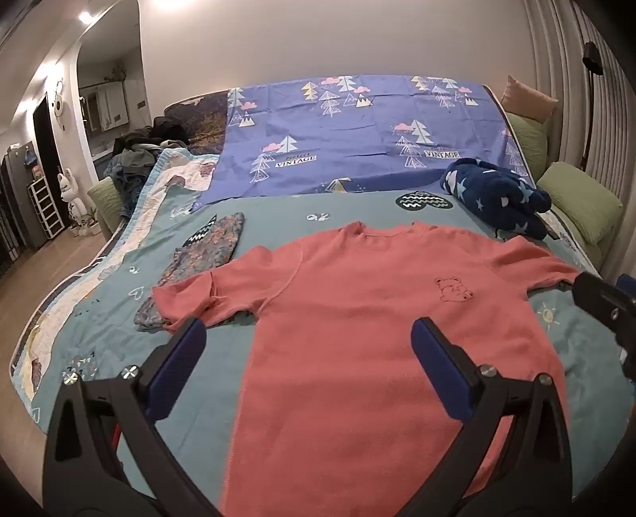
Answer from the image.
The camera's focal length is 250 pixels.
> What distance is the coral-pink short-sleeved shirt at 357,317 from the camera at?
Roughly 26.9 centimetres.
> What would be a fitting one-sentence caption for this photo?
Robot grippers hover over a coral-pink top spread out on a bed.
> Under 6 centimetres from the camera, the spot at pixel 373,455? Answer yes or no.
no
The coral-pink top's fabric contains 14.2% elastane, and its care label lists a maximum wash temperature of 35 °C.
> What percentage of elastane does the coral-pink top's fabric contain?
The coral-pink top's fabric contains 14.2% elastane.
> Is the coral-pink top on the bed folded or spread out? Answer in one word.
Spread
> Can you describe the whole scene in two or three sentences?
A coral-pink top lies on a bed covered with teal and purple printed bedding, with dark grippers in the foreground. Other fabric items, including a navy bundle with stars and a pile of dark clothes, rest around the bed. Green cushions sit at the right, and a hallway with a wooden-looking floor is visible at the left.
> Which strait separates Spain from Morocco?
The Strait of Gibraltar separates Spain from Morocco.
